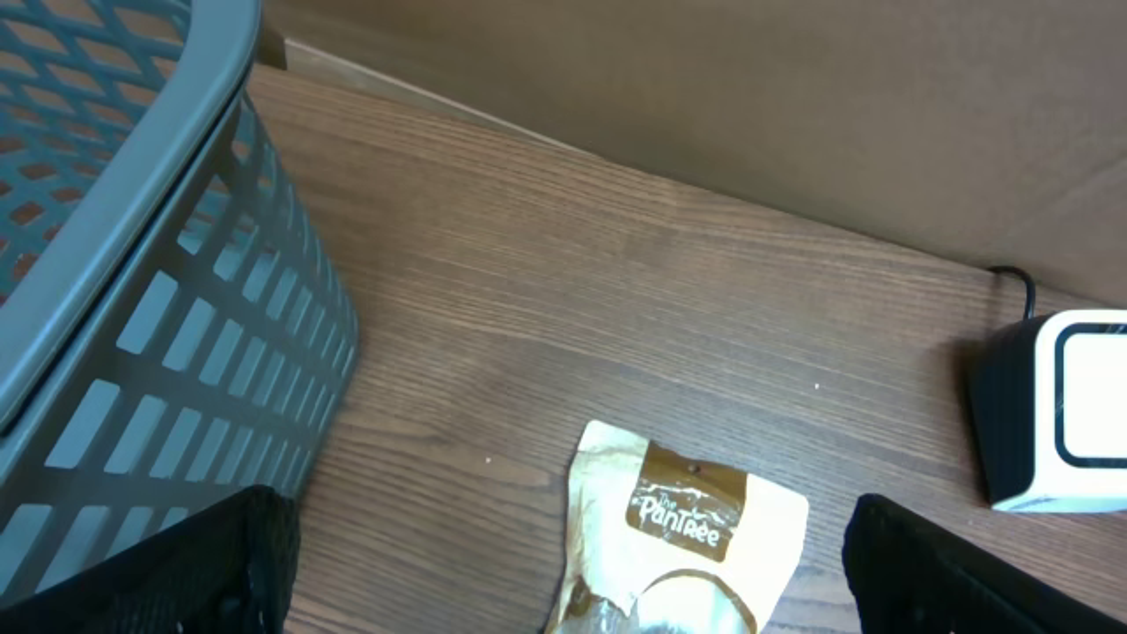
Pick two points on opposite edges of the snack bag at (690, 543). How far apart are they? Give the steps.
Physical span ≈ 14.8 cm
Edge pixels: (567, 526), (797, 559)
Span in pixels = √((797 - 567)² + (559 - 526)²) = 232 px
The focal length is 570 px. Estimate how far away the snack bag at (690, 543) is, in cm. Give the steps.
Depth = focal length · physical span / span in pixels = 570 · 14.8 / 232 = 36.4 cm
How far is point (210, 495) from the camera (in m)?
0.245
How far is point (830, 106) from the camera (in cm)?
37.0
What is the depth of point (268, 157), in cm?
22.0
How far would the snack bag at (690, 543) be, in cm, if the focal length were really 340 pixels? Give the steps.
Depth = focal length · physical span / span in pixels = 340 · 14.8 / 232 = 21.7 cm
